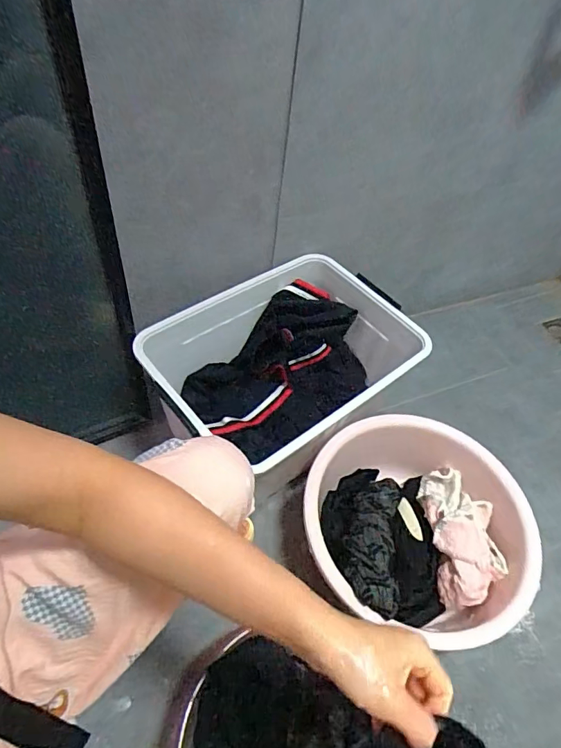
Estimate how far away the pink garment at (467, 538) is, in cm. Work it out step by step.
Endpoints: (447, 467), (478, 605)
True size ≈ 25.0 cm
Size in the image = sqrt((478 - 447)^2 + (605 - 467)^2) = 141 px
Focal length ≈ 470 px
Depth = focal length * true size / size in the image = 470 * 25.0 / 141 = 83.3 cm
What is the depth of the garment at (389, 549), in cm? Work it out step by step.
Endpoints: (362, 469), (401, 623)
True size ≈ 28.2 cm
Size in the image = sqrt((401 - 362)^2 + (623 - 469)^2) = 159 px
Depth = focal length * true size / size in the image = 470 * 28.2 / 159 = 83.4 cm
